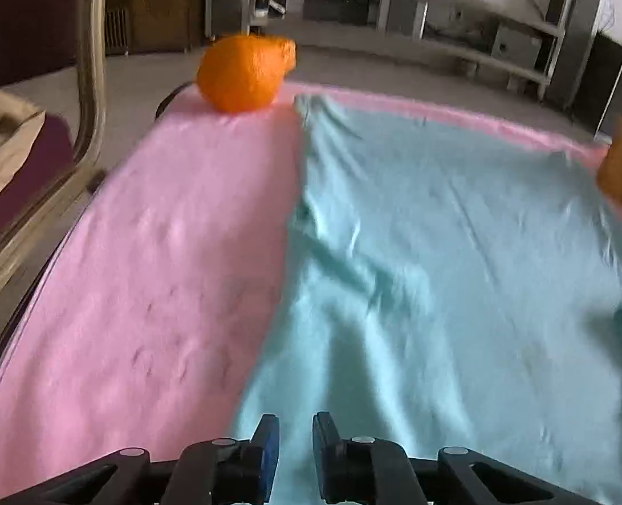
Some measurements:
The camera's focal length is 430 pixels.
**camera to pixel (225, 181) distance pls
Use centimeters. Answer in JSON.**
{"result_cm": 35.3}

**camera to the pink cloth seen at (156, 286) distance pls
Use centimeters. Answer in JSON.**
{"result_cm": 25.5}

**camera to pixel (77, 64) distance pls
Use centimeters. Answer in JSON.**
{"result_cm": 36.3}

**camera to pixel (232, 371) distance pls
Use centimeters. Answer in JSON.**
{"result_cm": 21.5}

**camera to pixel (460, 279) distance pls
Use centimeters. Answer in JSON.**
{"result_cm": 28.4}

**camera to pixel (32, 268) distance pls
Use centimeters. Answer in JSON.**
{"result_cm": 27.2}

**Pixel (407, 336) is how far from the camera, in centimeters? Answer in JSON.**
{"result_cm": 23.6}

